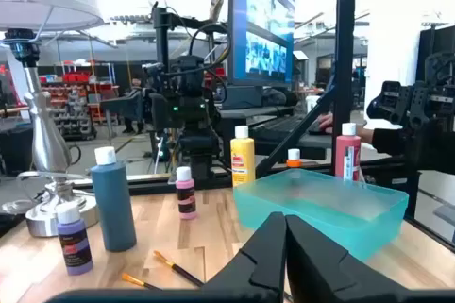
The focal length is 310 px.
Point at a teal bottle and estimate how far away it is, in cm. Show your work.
Pixel: (109, 180)
Endpoints: (104, 147), (120, 251)
Span in pixels = sqrt((120 - 104)^2 + (251 - 147)^2) = 105 px
Physical span ≈ 17.0 cm
Distance from the camera = focal length * physical span / span in pixels = 310 * 17.0 / 105 = 50.2 cm
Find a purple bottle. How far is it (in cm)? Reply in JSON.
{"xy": [70, 223], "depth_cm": 42.0}
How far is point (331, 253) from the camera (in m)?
0.074
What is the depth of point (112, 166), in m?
0.468
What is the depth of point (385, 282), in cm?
6.1
